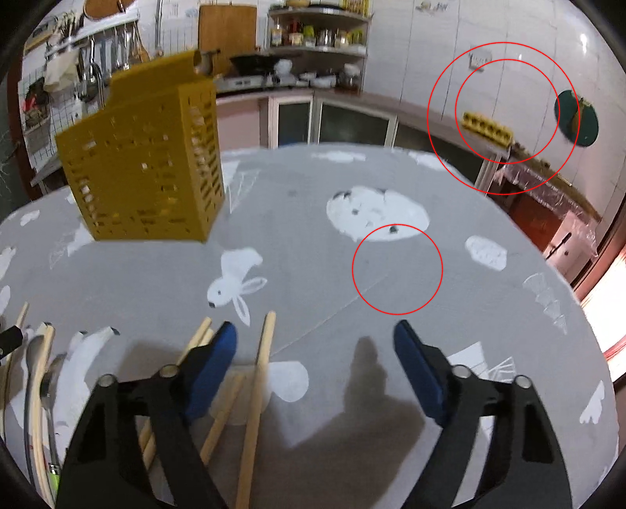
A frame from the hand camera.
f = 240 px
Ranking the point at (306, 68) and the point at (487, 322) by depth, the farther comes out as the point at (306, 68).
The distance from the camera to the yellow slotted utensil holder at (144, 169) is 14.1cm.
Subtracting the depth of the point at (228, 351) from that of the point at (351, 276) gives 7.6cm.
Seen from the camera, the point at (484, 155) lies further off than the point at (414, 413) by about 64.6cm.
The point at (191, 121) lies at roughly 13.5cm from the camera.
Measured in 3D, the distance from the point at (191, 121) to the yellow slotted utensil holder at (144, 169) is 5.2cm.
